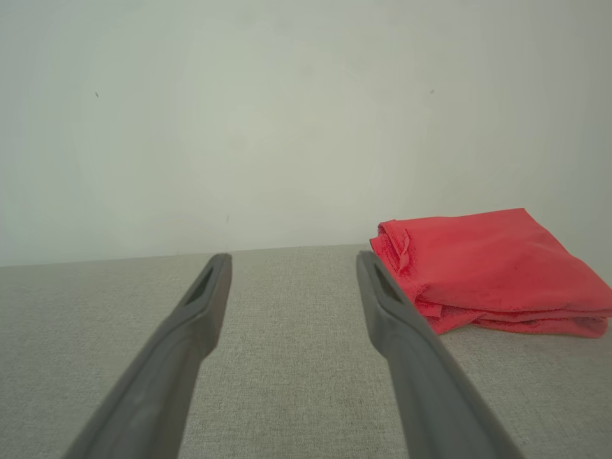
depth from camera for point (173,84)
Answer in m.
Answer: 0.547 meters
What is the distance between the camera and point (38,203) in m?
Answer: 0.618 meters
From this vantage point, how far off is point (340,226) in m?
Answer: 0.630 meters
